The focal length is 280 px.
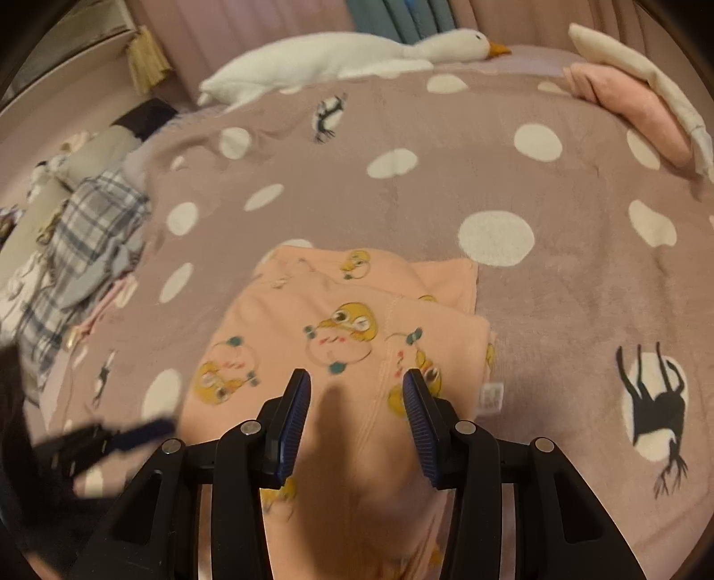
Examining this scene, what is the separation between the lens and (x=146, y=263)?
416 millimetres

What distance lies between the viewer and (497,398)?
129mm

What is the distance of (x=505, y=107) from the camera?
0.27 meters

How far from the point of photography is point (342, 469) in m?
0.11

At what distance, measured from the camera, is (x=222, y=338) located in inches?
6.91

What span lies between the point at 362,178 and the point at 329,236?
10.9cm

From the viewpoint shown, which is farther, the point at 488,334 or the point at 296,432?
the point at 488,334

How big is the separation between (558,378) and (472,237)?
132 mm

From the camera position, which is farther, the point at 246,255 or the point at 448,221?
the point at 246,255

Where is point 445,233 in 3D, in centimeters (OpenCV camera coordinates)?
(7.6, -6.2, 22.2)

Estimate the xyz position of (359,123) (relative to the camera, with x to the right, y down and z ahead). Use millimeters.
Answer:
(4, -279, 353)

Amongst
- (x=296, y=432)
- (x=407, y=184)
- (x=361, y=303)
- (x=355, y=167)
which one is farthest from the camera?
(x=355, y=167)

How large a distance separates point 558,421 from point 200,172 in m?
0.63

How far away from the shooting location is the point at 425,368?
0.13m

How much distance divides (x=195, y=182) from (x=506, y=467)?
0.60 metres

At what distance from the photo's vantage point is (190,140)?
1.409 feet

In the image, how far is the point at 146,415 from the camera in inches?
7.88

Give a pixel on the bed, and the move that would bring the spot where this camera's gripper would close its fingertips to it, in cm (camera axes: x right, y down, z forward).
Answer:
[558,277], offset (14.4, -5.7, 2.9)
